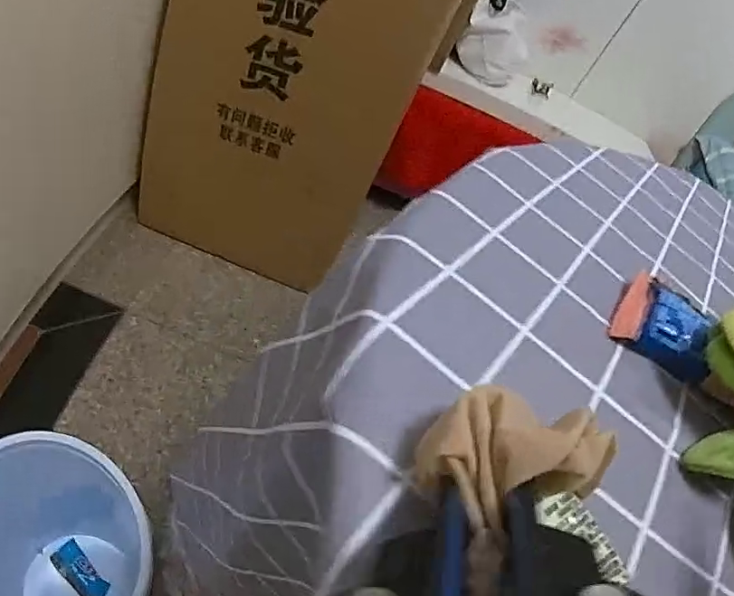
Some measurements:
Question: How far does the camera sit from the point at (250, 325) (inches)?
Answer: 41.8 inches

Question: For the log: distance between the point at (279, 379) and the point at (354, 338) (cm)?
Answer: 7.2 centimeters

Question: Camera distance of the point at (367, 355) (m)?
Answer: 0.156 meters

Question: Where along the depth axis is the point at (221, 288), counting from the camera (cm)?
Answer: 109.6 centimeters

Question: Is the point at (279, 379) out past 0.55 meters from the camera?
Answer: no

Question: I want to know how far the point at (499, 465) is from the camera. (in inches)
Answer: 4.5 inches

